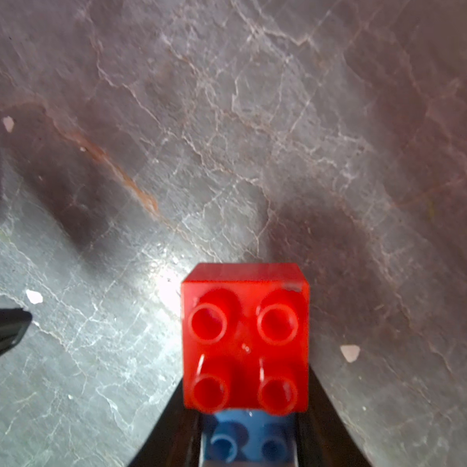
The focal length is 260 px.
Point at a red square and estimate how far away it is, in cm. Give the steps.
Location: (245, 303)
Edge pixels: (182, 339), (308, 339)
Apparent size = 308 - 182 = 126 px
Real size: about 3.1 cm
Distance = focal length * real size / apparent size = 260 * 3.1 / 126 = 6.4 cm
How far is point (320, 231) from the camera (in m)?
0.120
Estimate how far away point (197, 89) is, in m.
0.117
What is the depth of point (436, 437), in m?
0.126
